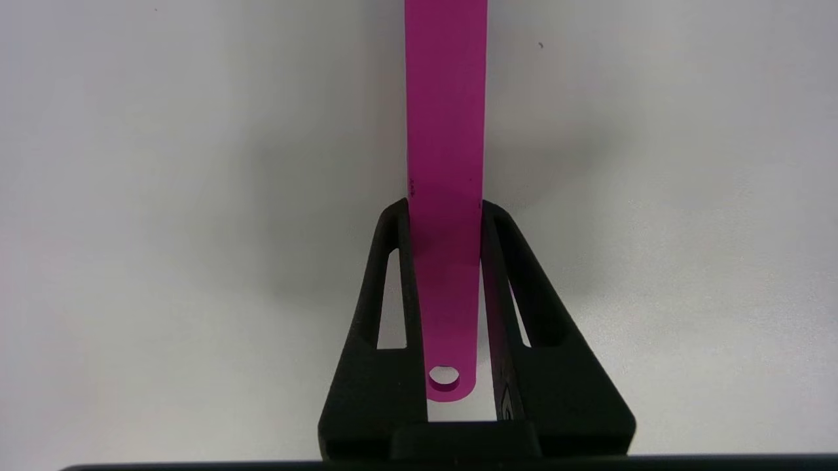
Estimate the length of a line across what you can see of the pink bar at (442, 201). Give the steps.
True size ≈ 1.9 cm
Edge pixels: (408, 201), (481, 201)
Size in pixels = 481 − 408 = 73 px
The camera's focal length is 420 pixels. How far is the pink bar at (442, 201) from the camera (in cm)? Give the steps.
Depth = focal length × true size / size in pixels = 420 × 1.9 / 73 = 10.9 cm
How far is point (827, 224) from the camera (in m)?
0.13
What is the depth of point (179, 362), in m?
0.15
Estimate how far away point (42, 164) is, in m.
0.13
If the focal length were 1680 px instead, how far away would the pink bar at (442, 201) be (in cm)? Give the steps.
Depth = focal length × true size / size in pixels = 1680 × 1.9 / 73 = 43.7 cm
